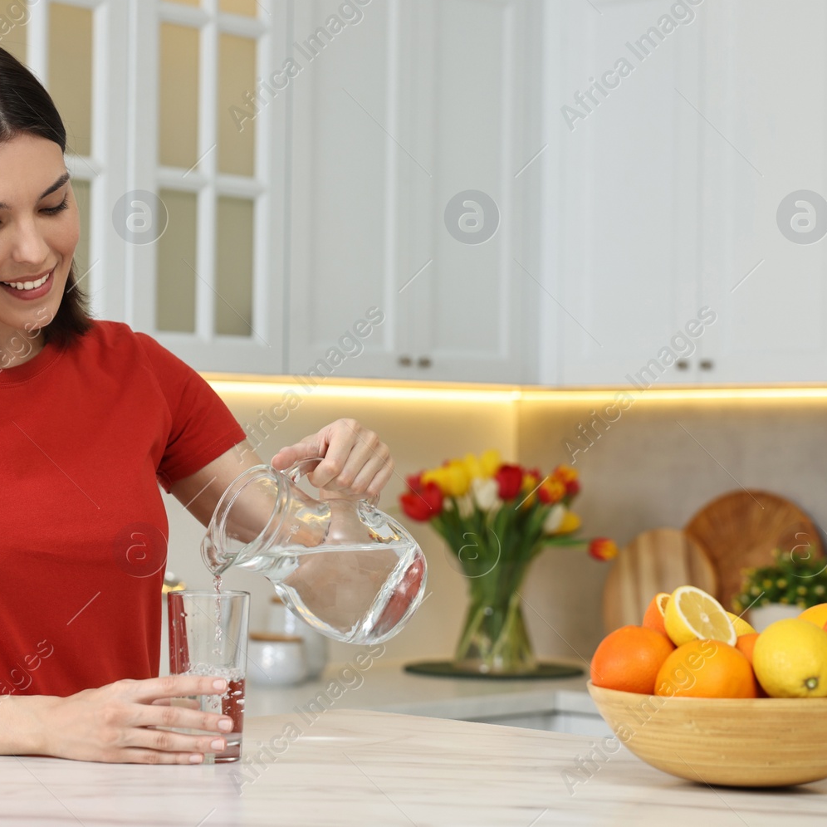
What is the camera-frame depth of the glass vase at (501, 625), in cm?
309.4
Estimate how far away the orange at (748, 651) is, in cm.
108.5
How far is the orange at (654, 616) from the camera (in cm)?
113.9
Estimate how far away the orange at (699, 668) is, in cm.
104.9
